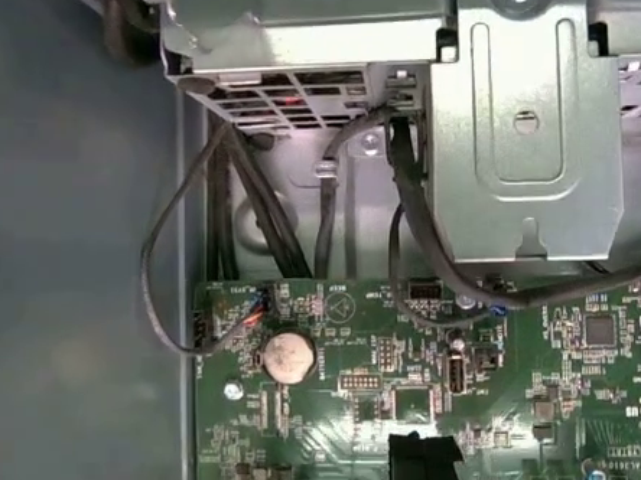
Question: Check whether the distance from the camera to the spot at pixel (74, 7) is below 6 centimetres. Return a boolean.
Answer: false

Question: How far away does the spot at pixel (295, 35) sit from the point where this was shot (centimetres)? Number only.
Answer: 15.2

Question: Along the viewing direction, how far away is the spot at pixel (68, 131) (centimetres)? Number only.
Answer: 15.6

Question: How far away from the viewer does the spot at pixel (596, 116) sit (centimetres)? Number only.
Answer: 14.0

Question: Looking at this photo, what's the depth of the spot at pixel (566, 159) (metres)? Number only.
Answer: 0.140

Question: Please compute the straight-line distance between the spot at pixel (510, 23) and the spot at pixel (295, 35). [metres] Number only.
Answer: 0.057

